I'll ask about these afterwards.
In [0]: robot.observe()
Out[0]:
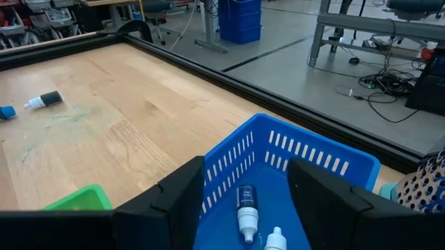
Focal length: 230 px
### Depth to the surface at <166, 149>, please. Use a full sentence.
Looking through the camera, the surface at <166, 149> is about 27.3 cm away.

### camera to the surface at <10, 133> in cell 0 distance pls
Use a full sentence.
The surface at <10, 133> in cell 0 sits 30.7 cm from the camera.

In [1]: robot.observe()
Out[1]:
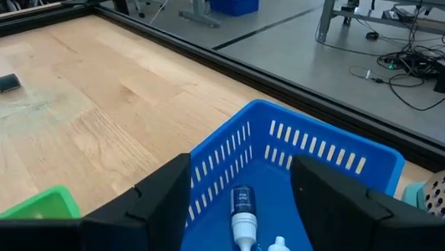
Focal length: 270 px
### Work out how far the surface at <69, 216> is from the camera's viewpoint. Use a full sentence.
Looking through the camera, the surface at <69, 216> is about 15.4 cm away.

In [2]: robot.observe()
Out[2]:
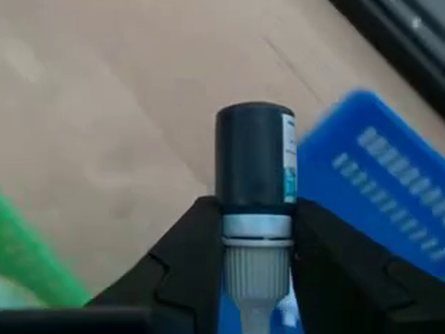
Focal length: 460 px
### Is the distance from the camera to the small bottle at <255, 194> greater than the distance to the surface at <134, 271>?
Yep

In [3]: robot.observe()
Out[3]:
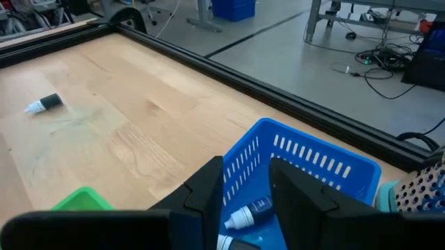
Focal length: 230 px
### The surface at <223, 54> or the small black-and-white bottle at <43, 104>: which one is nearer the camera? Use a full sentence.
Checking the surface at <223, 54> against the small black-and-white bottle at <43, 104>, the one with less depth is the small black-and-white bottle at <43, 104>.

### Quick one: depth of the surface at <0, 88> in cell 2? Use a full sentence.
From the lens, the surface at <0, 88> in cell 2 is about 23.8 cm away.

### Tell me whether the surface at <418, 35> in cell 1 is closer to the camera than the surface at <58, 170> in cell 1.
Nope

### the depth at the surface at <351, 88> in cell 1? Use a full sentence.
The camera sees the surface at <351, 88> in cell 1 at a depth of 192.5 cm.

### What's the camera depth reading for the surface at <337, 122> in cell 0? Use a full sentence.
The camera sees the surface at <337, 122> in cell 0 at a depth of 28.0 cm.

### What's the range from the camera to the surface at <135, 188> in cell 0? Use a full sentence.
The estimated depth of the surface at <135, 188> in cell 0 from the camera is 22.9 cm.

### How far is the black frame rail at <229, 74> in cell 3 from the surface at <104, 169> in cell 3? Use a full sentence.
Measured in 3D, the distance from the black frame rail at <229, 74> in cell 3 to the surface at <104, 169> in cell 3 is 24.1 cm.

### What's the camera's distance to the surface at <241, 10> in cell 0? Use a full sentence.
The distance from the camera to the surface at <241, 10> in cell 0 is 289.8 cm.

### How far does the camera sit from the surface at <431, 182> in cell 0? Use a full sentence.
Relative to the camera, the surface at <431, 182> in cell 0 sits at a depth of 14.3 cm.

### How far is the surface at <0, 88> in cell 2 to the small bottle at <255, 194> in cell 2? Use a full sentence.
The estimated distance from the small bottle at <255, 194> in cell 2 to the surface at <0, 88> in cell 2 is 19.4 cm.

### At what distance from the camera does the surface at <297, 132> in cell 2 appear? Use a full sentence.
The camera is separated from the surface at <297, 132> in cell 2 by 27.0 cm.

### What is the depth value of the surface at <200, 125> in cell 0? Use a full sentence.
Seen from the camera, the surface at <200, 125> in cell 0 lies at a depth of 31.3 cm.

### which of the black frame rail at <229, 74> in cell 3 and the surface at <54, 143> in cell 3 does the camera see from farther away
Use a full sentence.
Between the black frame rail at <229, 74> in cell 3 and the surface at <54, 143> in cell 3, the greater distance from the camera belongs to the black frame rail at <229, 74> in cell 3.

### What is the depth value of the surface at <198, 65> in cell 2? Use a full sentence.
The surface at <198, 65> in cell 2 is at a depth of 27.1 cm.

